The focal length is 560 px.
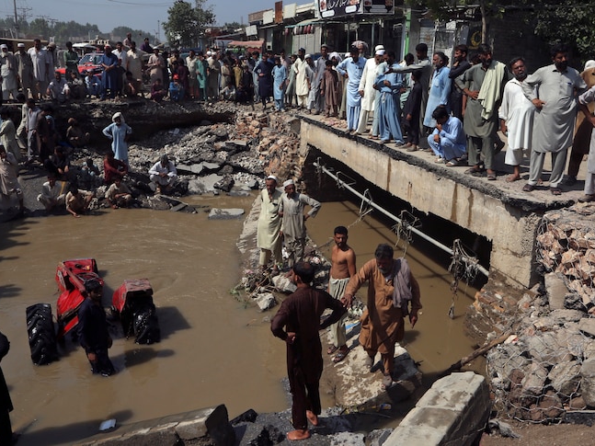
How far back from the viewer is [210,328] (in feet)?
24.8

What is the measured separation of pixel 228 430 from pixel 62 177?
389 inches

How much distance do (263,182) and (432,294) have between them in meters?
7.85

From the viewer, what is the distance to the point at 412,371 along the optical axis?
225 inches

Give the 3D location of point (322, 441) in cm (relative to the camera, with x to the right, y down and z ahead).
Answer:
(20, 178, 453)

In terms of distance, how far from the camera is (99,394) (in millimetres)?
6128

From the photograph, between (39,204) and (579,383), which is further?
(39,204)

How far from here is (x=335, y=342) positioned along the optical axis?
6.48 m

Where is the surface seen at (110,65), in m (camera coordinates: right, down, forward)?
(-5.61, -4.74, 17.10)

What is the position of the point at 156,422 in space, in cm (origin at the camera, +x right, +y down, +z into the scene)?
(-118, 168, 476)

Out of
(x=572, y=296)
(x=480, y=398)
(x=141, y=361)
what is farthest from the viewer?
(x=141, y=361)

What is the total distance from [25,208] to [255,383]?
8.57 metres

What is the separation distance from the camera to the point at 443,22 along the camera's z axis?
15977mm

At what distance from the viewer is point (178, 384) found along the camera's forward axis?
20.6 ft

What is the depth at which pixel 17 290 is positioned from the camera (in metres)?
8.79

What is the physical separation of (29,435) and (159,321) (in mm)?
2471

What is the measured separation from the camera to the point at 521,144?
667cm

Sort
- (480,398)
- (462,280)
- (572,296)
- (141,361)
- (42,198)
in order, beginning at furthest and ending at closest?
1. (42,198)
2. (462,280)
3. (141,361)
4. (572,296)
5. (480,398)

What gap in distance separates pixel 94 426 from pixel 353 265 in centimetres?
309

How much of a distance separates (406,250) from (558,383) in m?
5.65

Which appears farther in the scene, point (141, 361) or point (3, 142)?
point (3, 142)

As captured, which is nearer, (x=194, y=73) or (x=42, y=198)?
(x=42, y=198)

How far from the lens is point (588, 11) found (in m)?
13.5
